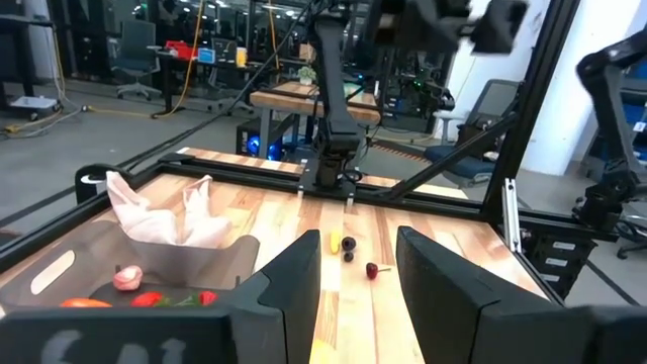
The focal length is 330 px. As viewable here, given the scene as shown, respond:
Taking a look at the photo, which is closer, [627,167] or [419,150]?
[627,167]

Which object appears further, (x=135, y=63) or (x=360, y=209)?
(x=135, y=63)

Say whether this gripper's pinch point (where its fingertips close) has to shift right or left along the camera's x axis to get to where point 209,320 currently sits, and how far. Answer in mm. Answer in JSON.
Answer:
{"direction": "left", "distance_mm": 23}

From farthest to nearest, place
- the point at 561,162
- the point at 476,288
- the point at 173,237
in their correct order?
1. the point at 561,162
2. the point at 173,237
3. the point at 476,288

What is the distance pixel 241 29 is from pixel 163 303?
4.534 meters

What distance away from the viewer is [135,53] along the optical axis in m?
4.318

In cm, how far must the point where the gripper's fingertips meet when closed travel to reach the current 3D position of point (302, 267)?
3.7

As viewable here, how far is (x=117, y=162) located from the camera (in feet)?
8.946

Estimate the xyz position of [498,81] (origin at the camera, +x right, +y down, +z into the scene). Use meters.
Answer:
(1.306, -0.790, 2.467)

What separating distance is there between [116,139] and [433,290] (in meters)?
3.816

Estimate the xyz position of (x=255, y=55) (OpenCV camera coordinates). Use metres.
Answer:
(-0.893, -1.627, 4.072)

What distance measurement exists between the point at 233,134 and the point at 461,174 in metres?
2.569

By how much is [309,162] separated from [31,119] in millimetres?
3778

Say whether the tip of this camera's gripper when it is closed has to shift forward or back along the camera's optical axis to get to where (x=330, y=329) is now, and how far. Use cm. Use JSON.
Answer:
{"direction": "forward", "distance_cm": 27.2}

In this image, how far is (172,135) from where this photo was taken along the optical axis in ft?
11.728

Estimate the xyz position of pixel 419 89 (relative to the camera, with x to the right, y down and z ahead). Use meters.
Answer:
(0.554, -0.577, 1.964)

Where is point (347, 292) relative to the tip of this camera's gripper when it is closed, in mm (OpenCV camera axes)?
(18, 126, 334)

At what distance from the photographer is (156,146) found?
3.200 meters

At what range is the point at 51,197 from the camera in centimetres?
208.0

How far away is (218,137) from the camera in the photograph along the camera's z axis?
11.933ft

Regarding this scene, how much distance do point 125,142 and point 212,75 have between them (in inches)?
70.07

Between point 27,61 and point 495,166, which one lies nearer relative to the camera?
point 495,166

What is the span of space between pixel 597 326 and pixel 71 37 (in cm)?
602.2

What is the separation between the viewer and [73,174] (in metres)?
2.418

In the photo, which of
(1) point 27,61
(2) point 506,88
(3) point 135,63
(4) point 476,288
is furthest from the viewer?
(3) point 135,63

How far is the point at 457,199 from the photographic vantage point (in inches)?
30.13

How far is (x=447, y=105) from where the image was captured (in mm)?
1769
